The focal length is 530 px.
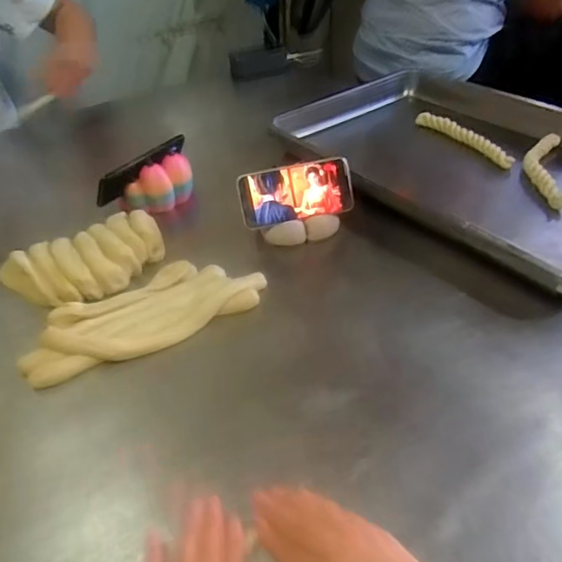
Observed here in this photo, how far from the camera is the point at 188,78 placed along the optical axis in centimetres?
173.4

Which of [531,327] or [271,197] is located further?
[271,197]

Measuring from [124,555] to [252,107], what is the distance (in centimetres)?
95.8

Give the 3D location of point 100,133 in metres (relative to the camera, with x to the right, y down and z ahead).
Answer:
(-0.392, -0.320, 1.141)

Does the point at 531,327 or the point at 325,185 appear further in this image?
the point at 325,185

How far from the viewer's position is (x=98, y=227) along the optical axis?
0.71 metres

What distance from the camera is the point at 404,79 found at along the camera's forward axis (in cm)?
108.5

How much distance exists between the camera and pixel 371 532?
1.248 feet

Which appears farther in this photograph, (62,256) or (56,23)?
(56,23)

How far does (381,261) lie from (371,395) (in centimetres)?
25.1

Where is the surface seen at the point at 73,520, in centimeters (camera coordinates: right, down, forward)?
(-17.1, 19.8, 43.3)

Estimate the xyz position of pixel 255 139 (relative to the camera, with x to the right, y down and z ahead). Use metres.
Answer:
(-0.049, -0.272, 1.010)

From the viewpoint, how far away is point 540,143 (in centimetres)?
85.4

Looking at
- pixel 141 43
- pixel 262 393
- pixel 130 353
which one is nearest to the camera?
pixel 262 393

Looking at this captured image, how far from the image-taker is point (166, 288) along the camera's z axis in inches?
25.13

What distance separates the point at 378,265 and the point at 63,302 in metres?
0.40

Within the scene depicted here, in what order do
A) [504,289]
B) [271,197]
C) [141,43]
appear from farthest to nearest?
[141,43] > [271,197] > [504,289]

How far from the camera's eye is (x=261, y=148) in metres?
0.98

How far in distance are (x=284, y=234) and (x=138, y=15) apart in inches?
47.90

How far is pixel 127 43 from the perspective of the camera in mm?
1595

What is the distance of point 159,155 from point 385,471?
0.55 m

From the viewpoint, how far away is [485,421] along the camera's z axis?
1.623 feet

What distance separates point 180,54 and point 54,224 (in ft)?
3.31
